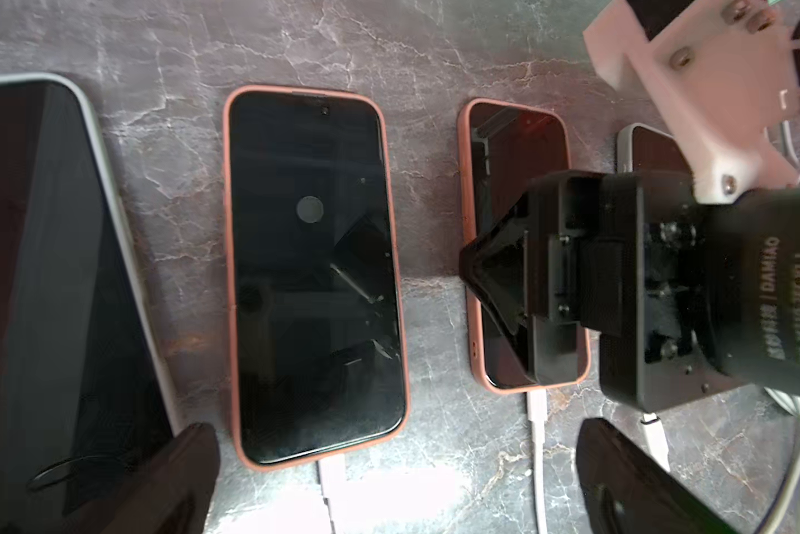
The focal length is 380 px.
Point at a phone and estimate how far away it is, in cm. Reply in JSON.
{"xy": [317, 335], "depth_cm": 16.3}
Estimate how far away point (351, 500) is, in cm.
16.2
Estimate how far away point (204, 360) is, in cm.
15.1
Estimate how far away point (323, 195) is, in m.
0.174
